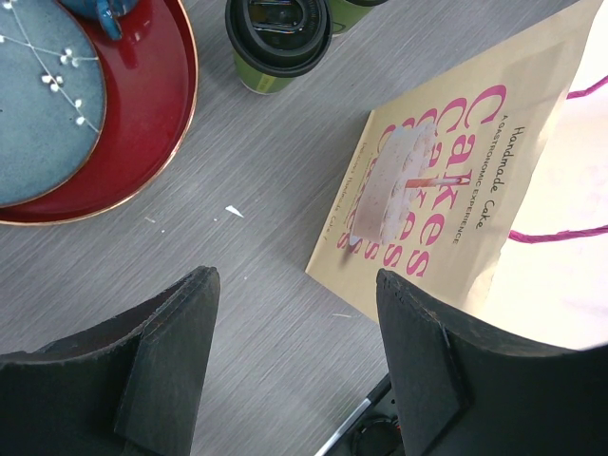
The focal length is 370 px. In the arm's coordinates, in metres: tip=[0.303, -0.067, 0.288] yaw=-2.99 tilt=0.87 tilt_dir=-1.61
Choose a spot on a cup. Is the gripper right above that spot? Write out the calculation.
Cup: at (279, 37)
Spot straight below the gripper: (247, 238)
Offset right in the image ≈ 0.017 m
Offset up in the image ≈ 0.166 m
Image right, in the arm's axes = (cos(yaw), sin(yaw)) = (cos(-2.99), sin(-2.99)) = (-0.989, -0.151)
Image up, in the arm's axes = (-sin(yaw), cos(yaw)) = (0.151, -0.989)
Move = offset right × image right + offset up × image up = 0.017 × (-0.989, -0.151) + 0.166 × (0.151, -0.989) = (0.008, -0.167) m
New position = tip + move = (0.303, -0.067) + (0.008, -0.167) = (0.311, -0.234) m
Distance to move = √(0.008² + (-0.167)²) = 0.167 m
Lined up (within 0.02 m)? 0.167 ≥ 0.02, so no
